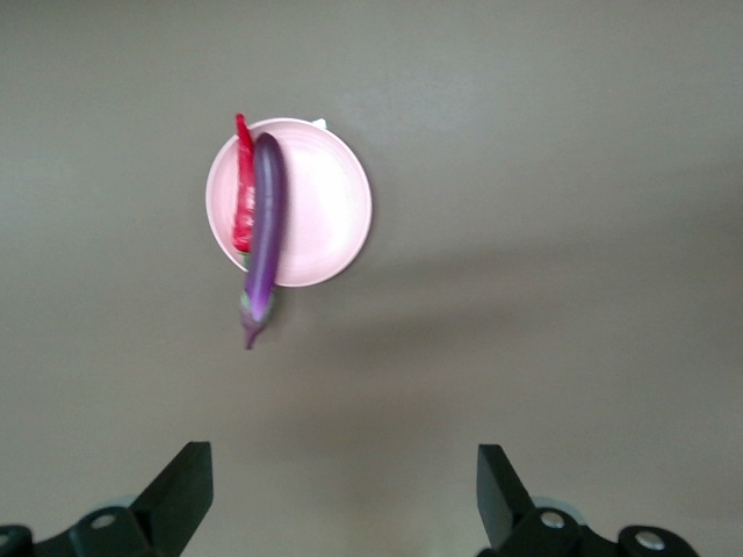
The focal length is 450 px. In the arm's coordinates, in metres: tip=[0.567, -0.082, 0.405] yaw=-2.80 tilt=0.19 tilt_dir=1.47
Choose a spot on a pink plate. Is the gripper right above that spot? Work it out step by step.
Pink plate: pixel (329, 215)
Where the gripper would land: (393, 248)
Gap right in the image ≈ -0.077 m
Gap up in the image ≈ 0.042 m
Image right, in the arm's axes = (cos(yaw), sin(yaw)) = (cos(-2.80), sin(-2.80)) = (-0.942, -0.335)
Image up, in the arm's axes = (-sin(yaw), cos(yaw)) = (0.335, -0.942)
Move = gap right × image right + gap up × image up = -0.077 × (-0.942, -0.335) + 0.042 × (0.335, -0.942) = (0.087, -0.014) m
Goal = tip + move = (0.567, -0.082) + (0.087, -0.014) = (0.654, -0.096) m
Distance to move = √(0.087² + (-0.014)²) = 0.088 m
Lined up (within 0.02 m)? 0.088 ≥ 0.02, so no
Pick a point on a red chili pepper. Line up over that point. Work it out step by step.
Red chili pepper: pixel (246, 174)
Where the gripper would land: (393, 248)
Gap right in the image ≈ -0.168 m
Gap up in the image ≈ 0.093 m
Image right, in the arm's axes = (cos(yaw), sin(yaw)) = (cos(-2.80), sin(-2.80)) = (-0.942, -0.335)
Image up, in the arm's axes = (-sin(yaw), cos(yaw)) = (0.335, -0.942)
Move = gap right × image right + gap up × image up = -0.168 × (-0.942, -0.335) + 0.093 × (0.335, -0.942) = (0.189, -0.031) m
Goal = tip + move = (0.567, -0.082) + (0.189, -0.031) = (0.756, -0.113) m
Distance to move = √(0.189² + (-0.031)²) = 0.192 m
Lined up before moving (within 0.02 m)? 0.192 ≥ 0.02, so no
